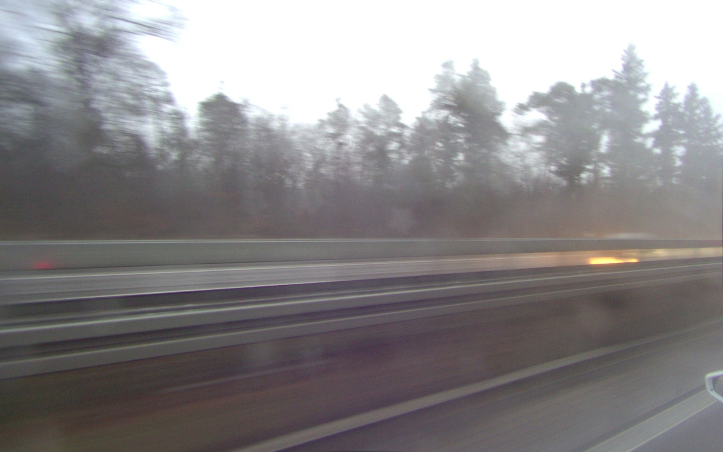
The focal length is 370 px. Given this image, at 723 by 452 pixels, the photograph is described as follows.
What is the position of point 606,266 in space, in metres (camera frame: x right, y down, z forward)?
(4.69, 0.70, 7.20)

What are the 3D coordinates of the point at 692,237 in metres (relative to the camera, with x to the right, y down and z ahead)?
(7.35, 0.19, 8.30)

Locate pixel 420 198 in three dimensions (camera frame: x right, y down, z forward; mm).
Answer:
(5475, -2779, 35842)

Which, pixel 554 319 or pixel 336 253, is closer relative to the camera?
pixel 336 253

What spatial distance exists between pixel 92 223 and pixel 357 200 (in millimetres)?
30985

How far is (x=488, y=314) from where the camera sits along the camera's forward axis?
537 cm

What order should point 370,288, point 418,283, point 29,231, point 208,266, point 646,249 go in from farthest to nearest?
point 646,249
point 418,283
point 370,288
point 208,266
point 29,231

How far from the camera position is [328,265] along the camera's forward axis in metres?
3.72

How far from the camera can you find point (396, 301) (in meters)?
3.92

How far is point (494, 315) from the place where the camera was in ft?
17.3

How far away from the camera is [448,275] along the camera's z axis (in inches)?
210

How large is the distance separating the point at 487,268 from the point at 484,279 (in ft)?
3.84

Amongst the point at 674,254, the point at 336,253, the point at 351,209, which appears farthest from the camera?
the point at 351,209

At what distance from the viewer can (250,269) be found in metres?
3.57

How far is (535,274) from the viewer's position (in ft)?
16.9

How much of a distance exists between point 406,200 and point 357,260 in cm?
3092

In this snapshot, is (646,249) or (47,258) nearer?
(47,258)

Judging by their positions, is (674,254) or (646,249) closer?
(646,249)

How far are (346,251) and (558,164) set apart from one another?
5514cm

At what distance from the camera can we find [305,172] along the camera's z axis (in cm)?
3247

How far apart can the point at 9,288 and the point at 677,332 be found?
761cm

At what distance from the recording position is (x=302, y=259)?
3.54 meters

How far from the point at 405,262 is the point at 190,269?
226cm
